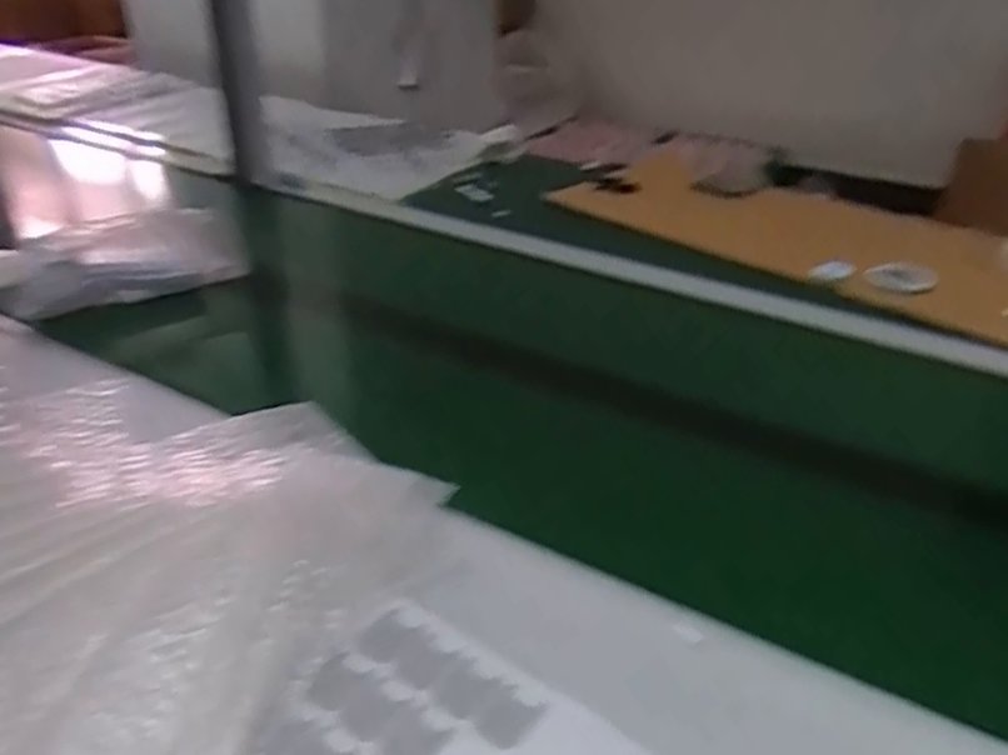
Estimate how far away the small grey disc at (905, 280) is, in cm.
86.0
